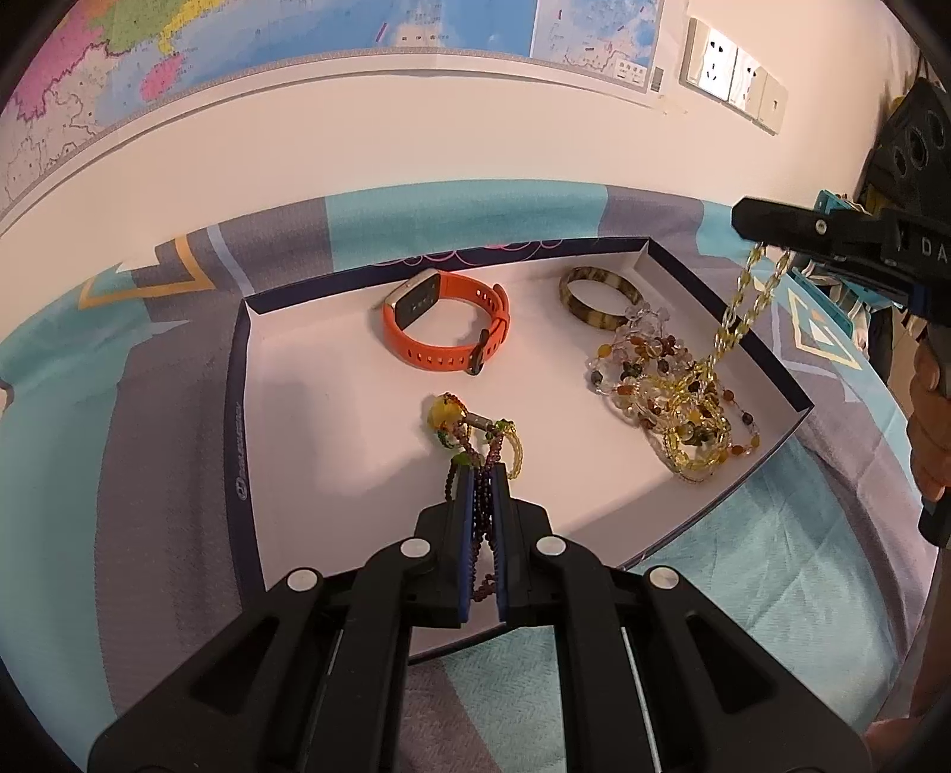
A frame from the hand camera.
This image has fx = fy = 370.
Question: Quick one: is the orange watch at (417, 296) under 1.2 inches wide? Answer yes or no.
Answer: No

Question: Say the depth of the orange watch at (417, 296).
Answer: 7.7 inches

